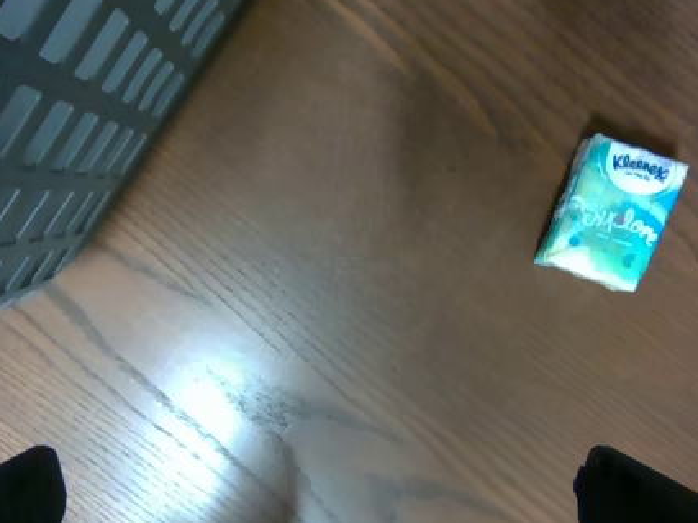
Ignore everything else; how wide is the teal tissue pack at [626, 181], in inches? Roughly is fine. It's about 2 inches across.
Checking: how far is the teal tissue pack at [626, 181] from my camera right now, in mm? 280 millimetres or so.
